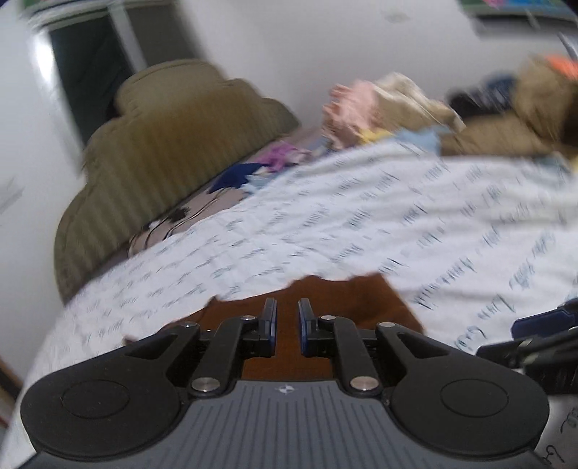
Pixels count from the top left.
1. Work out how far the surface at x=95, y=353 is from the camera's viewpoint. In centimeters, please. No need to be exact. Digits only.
34
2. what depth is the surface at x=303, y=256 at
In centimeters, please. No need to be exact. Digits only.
39
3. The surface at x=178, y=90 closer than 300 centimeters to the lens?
Yes.
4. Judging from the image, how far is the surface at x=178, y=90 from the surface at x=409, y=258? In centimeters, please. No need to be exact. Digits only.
152
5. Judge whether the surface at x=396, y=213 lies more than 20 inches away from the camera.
No.
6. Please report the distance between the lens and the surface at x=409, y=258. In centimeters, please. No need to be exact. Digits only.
29
